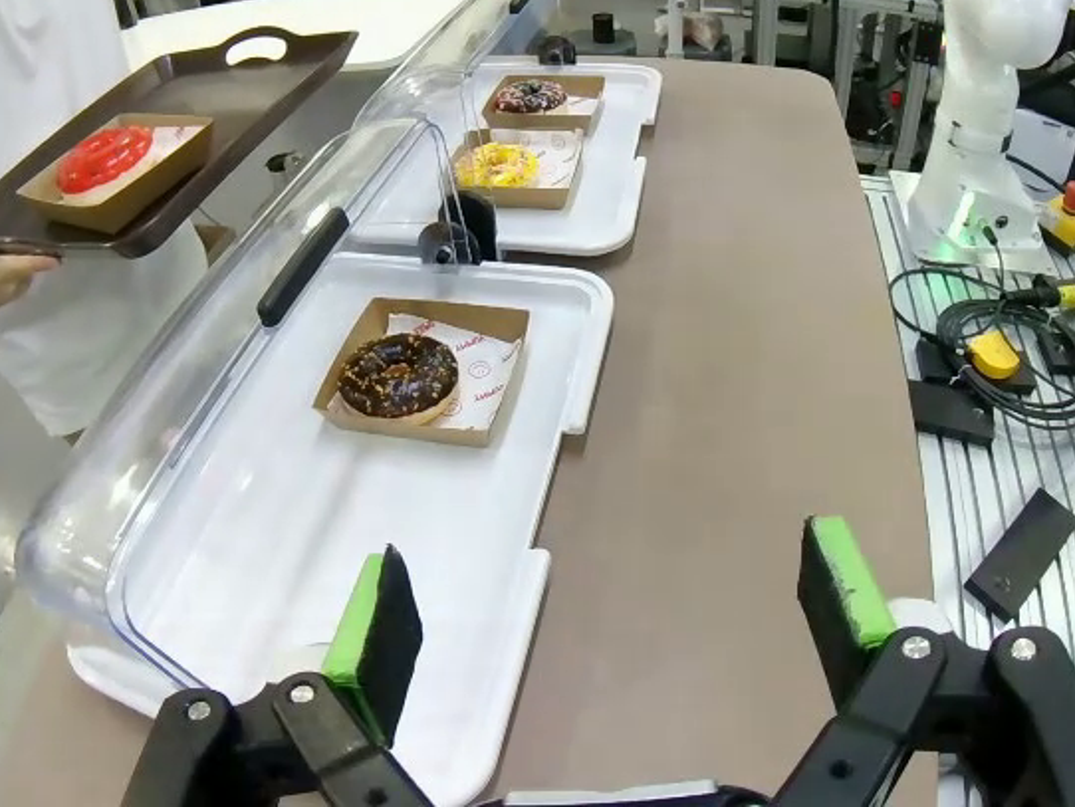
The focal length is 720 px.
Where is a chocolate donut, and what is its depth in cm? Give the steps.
Pixel: (405, 375)
Opposite edges: (342, 371), (457, 381)
Apparent span = √((457 − 342)² + (381 − 371)²) = 115 px
Actual span ≈ 8.8 cm
Distance = focal length × actual span / apparent span = 720 × 8.8 / 115 = 55.1 cm
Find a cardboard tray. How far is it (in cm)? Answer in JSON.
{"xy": [496, 322], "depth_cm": 58.8}
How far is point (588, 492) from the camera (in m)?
0.489
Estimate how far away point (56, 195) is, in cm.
45.0
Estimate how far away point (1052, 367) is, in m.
0.720
